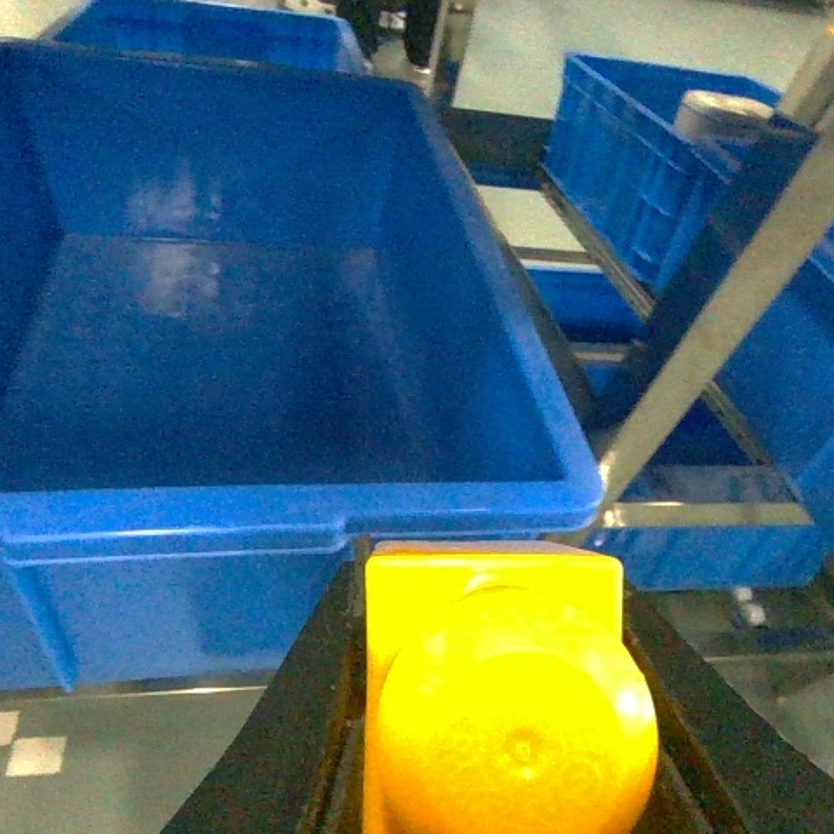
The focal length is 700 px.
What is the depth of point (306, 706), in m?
0.065
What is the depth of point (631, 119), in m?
0.770
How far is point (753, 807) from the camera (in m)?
0.059
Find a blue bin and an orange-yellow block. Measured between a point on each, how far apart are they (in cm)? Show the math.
Blue bin: pixel (164, 348), depth ≈ 58.4 cm
Orange-yellow block: pixel (511, 725), depth ≈ 6.7 cm
Offset across the image ≈ 23.9 cm
Depth offset = 58.4 - 6.7 = 51.7 cm
Total distance = √(offset across the image² + depth offset²) = √(23.9² + 51.7²) = 57.0 cm
